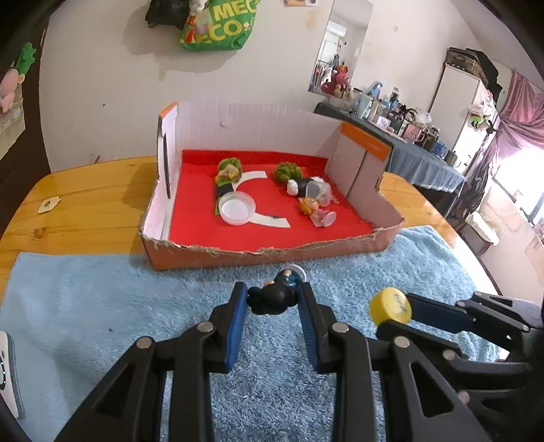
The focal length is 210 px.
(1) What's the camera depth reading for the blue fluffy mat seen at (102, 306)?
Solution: 5.1 inches
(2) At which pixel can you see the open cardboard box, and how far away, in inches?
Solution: (258, 255), 6.5 inches
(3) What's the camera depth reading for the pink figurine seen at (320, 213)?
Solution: 10.2 inches
